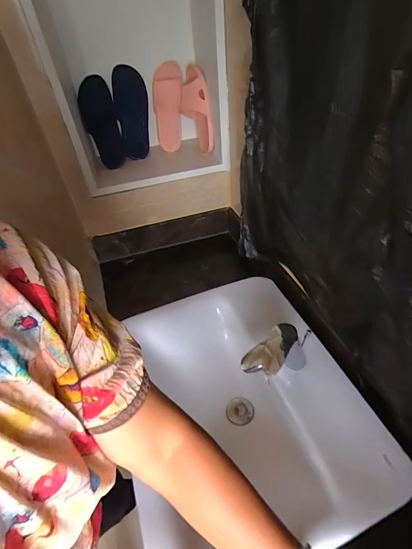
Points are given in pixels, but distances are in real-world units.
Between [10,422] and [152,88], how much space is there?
1.112m

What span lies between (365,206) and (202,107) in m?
0.750

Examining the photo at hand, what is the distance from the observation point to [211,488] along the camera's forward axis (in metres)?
0.330

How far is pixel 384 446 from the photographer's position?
1.754ft

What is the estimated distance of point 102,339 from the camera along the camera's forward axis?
10.48 inches

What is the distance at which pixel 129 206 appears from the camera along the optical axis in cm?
105.7

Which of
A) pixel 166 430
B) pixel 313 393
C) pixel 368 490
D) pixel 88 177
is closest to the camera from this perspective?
pixel 166 430

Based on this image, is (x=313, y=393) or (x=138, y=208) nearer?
(x=313, y=393)

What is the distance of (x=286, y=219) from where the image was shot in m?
0.761

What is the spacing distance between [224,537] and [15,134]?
104.8cm

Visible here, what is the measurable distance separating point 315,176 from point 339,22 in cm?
24.4

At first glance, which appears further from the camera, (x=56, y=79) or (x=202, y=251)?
(x=202, y=251)

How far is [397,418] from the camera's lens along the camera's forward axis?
563 millimetres

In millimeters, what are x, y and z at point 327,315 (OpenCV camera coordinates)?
(282, 95, 724)

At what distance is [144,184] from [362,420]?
2.834 feet

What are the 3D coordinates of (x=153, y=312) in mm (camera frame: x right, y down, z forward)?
(-139, 100, 819)

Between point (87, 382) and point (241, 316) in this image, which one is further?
point (241, 316)

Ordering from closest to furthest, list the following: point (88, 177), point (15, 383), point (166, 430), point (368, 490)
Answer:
point (15, 383) < point (166, 430) < point (368, 490) < point (88, 177)

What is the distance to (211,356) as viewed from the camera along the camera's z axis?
0.779 meters

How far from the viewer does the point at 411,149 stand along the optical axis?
333 mm

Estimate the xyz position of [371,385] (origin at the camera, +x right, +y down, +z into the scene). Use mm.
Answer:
(315, 212, 595)

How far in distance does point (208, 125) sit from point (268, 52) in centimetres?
42.5

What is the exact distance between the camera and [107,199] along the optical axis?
1.028 meters
